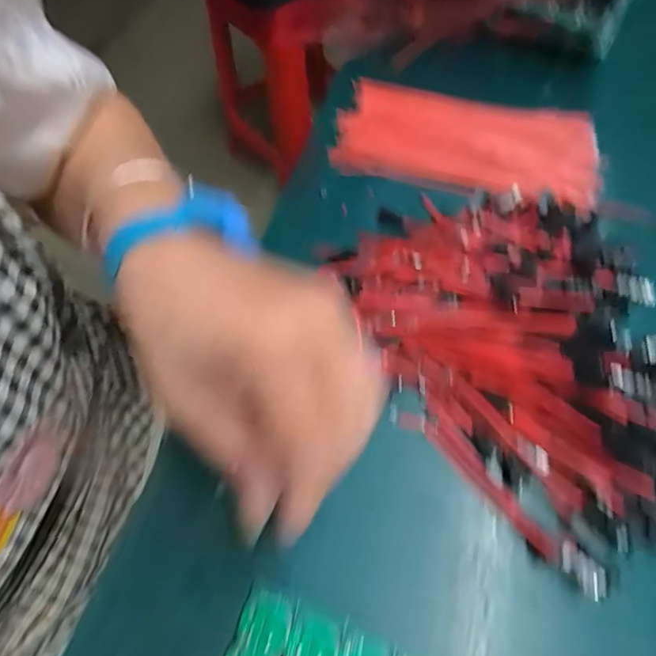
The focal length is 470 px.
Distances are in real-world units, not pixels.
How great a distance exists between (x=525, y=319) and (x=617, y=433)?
0.070 m

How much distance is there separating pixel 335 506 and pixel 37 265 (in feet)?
0.561

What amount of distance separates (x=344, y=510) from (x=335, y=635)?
52 mm

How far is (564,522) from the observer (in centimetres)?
22.0

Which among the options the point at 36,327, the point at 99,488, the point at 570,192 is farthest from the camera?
the point at 570,192

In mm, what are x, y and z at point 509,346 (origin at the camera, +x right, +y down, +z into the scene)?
(96, 10, 247)

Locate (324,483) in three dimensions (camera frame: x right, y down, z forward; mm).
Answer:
(-1, 60, 179)

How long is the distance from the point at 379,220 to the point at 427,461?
0.166m

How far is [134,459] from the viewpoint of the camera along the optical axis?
31.4 cm

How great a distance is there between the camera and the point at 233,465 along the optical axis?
18.2cm

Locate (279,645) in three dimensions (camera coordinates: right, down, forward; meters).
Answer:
(-0.020, 0.135, 0.198)

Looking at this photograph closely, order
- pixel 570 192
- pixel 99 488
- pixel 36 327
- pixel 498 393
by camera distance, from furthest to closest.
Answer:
pixel 570 192
pixel 99 488
pixel 498 393
pixel 36 327

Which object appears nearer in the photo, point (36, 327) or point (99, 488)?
point (36, 327)

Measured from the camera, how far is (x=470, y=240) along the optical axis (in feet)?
0.910

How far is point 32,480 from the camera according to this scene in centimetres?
20.2

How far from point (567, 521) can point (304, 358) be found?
0.511 ft

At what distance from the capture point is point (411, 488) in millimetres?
234

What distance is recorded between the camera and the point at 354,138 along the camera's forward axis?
35.2cm

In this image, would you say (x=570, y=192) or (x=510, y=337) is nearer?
(x=510, y=337)

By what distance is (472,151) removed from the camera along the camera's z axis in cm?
33.4

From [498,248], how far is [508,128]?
5.27 inches

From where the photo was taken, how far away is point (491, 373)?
0.245m

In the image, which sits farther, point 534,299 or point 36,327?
point 534,299
